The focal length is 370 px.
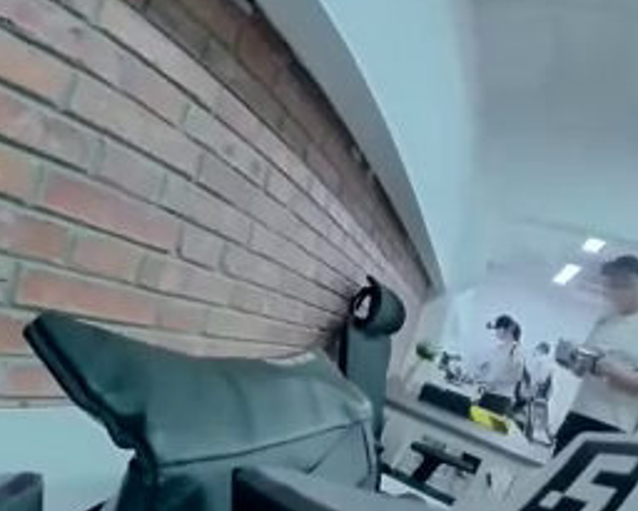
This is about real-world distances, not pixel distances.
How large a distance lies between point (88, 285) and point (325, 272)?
74.6 cm

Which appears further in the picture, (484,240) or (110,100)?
(484,240)

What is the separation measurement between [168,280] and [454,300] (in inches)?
106.64

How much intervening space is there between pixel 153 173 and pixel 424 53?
76.8cm

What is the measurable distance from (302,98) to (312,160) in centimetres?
14.4

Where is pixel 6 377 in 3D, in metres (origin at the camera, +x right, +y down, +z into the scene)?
(-0.342, 0.141, 0.309)

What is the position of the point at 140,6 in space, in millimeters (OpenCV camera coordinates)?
(-196, -332, 409)

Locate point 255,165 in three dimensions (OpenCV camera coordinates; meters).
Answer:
(-0.109, -0.165, 0.692)

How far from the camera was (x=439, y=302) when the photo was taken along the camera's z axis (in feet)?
9.562

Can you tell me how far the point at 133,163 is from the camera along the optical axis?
441 mm

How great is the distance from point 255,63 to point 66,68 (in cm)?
37.1

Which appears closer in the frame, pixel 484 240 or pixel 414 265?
pixel 414 265

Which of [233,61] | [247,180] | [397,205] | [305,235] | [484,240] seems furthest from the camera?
[484,240]

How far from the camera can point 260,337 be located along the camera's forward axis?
32.76 inches

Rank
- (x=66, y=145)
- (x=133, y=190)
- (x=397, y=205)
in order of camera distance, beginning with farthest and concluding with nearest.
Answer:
(x=397, y=205), (x=133, y=190), (x=66, y=145)

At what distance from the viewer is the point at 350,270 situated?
126.4 cm

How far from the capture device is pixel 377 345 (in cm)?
134.2

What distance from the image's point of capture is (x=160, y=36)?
0.447 meters

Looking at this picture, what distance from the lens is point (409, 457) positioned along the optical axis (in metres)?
1.420

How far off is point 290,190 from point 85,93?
503mm

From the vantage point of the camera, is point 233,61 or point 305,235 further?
point 305,235

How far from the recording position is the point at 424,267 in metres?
2.402

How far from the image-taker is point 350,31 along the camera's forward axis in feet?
2.076
